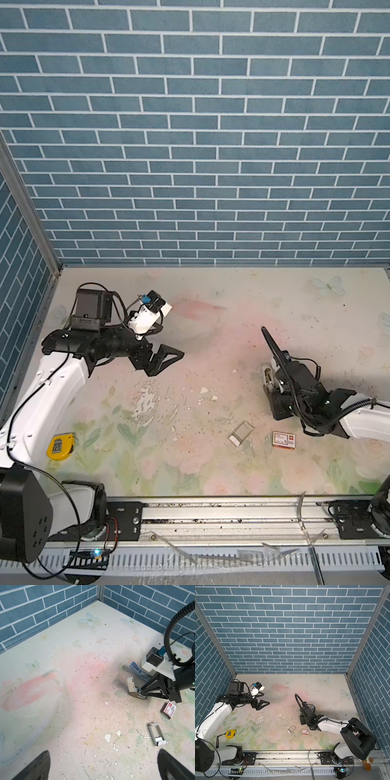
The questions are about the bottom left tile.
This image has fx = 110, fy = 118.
left shift needed to align gripper with the staples at (159, 739)? Answer yes or no.
no

How far do I need to slide sideways to line up with the cardboard tray at (153, 728)? Roughly is fine.
6 in to the right

Would a 20 in advance of the TCP along its approach vector fall short of the staples at (159, 739)? Answer yes or no.
no

How far forward must the end effector still travel before its fingertips come level with the cardboard tray at (153, 728)? Roughly is fine.
8 in

